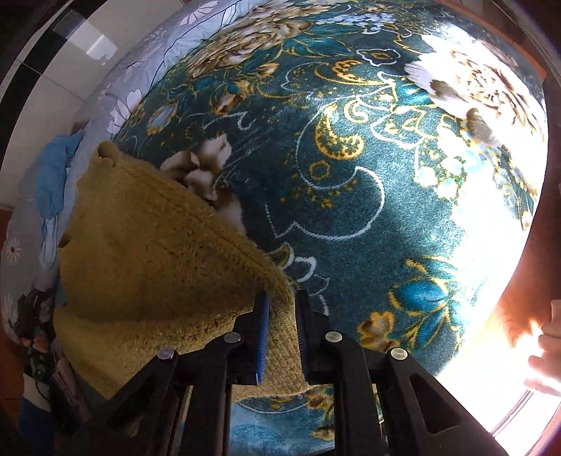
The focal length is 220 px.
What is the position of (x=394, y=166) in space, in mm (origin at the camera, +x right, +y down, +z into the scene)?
(92, -59, 147)

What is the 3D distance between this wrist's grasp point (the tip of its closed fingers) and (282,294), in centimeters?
0.9

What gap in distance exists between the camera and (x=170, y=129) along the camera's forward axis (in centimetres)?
25.3

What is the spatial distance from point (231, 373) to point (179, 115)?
0.324 metres

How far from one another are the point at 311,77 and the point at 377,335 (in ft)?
0.842

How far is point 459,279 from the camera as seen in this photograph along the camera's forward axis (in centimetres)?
11.8

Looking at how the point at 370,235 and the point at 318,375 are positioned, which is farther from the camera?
the point at 370,235

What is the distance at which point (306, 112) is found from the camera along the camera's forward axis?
17.9 centimetres

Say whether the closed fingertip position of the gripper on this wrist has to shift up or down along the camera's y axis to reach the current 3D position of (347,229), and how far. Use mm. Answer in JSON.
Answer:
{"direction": "up", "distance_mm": 45}

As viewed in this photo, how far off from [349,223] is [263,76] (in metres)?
0.211

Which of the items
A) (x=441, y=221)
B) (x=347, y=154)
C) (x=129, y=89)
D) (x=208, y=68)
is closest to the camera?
(x=441, y=221)

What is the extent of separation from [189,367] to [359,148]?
0.183 metres

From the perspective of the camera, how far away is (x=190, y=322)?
0.488ft

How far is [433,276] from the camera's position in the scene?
12.6 centimetres

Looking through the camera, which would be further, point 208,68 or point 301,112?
point 208,68

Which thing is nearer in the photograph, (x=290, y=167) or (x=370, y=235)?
(x=370, y=235)

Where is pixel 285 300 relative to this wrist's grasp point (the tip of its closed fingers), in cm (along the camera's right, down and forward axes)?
(0.3, 0.2, 0.7)

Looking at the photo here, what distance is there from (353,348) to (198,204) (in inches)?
6.27

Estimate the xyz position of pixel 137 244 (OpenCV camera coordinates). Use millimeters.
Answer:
(-143, 4, 182)

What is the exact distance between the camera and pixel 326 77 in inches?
7.08

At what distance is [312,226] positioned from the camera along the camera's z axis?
0.159 meters

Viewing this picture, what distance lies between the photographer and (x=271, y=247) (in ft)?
0.547

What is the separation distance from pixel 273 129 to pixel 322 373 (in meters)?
0.197

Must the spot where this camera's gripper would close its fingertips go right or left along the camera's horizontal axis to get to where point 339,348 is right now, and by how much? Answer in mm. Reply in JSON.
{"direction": "right", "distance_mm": 21}

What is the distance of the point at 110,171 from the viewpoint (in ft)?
0.696

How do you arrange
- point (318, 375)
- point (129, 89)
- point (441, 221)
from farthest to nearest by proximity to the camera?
point (129, 89)
point (441, 221)
point (318, 375)

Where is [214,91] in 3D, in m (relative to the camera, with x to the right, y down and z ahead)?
(-0.091, -0.208, 0.236)
